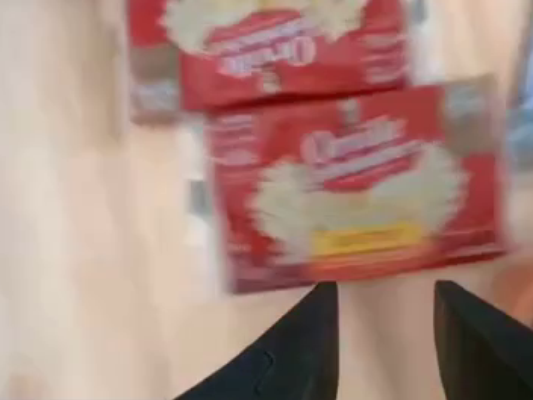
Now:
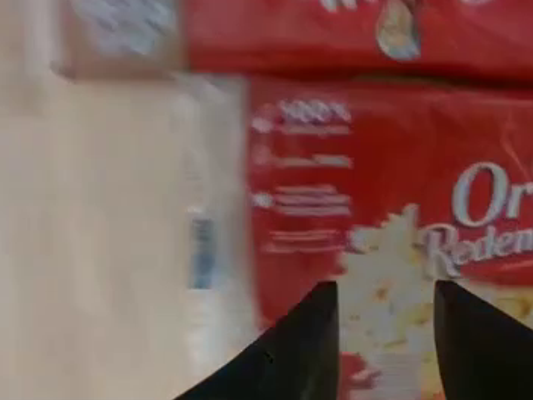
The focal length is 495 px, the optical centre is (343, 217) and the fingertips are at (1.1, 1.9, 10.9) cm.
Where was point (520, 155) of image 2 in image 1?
[334, 125]
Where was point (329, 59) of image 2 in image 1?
[242, 98]
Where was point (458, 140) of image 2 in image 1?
[303, 123]
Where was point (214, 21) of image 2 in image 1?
[194, 91]
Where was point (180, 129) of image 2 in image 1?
[183, 140]
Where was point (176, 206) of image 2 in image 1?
[182, 176]
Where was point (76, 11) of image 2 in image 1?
[138, 95]
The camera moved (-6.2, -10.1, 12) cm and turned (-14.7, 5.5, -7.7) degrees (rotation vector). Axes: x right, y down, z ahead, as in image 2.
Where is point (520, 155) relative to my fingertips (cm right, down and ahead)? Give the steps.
In image 1: (334, 125)
Lens distortion: small
With the camera's turn undone = (334, 125) rotated by (14.7, -5.5, 7.7) degrees = (306, -21)
Shift in x = 306 - 520 = -214 px
Pixels from centre = 306 - 343 = -37 px
Depth = (focal length * move right - pixels from centre * move ahead) / shift = (495 * (-6.2) - (-37) * 12) / (-214) = (-3069 - (-444)) / (-214) = -2625 / (-214) = 12.3 cm
Right of the camera = (x - centre x) * depth / focal length = (520 - 343) * 12.3 / 495 = 4.4 cm
Down from the camera = (y - centre y) * depth / focal length = (155 - 217) * 12.3 / 495 = -1.5 cm
From the fingertips = (right, down, depth) - fingertips = (4.4, -1.5, 12.3) - (1.1, 1.9, 10.9) = (3.3, -3.4, 1.4) cm
Would closing now pinch that exact spot? no
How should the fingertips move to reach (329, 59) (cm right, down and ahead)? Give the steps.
In image 1: (242, 98)
Lens distortion: small
With the camera's turn undone = (242, 98) rotated by (14.7, -5.5, 7.7) degrees = (206, -72)
Shift in y = -72 - 59 = -131 px
Pixels from centre = -72 - 217 = -289 px
Depth = (focal length * move down - pixels from centre * move ahead) / shift = (495 * (-10.1) - (-289) * 12) / (-131) = (-4999.5 - (-3468)) / (-131) = -1531.5 / (-131) = 11.7 cm
Right of the camera = (x - centre x) * depth / focal length = (329 - 343) * 11.7 / 495 = -0.3 cm
Down from the camera = (y - centre y) * depth / focal length = (59 - 217) * 11.7 / 495 = -3.7 cm
From the fingertips = (right, down, depth) - fingertips = (-0.3, -3.7, 11.7) - (1.1, 1.9, 10.9) = (-1.4, -5.6, 0.8) cm
Would closing now pinch that exact spot? no
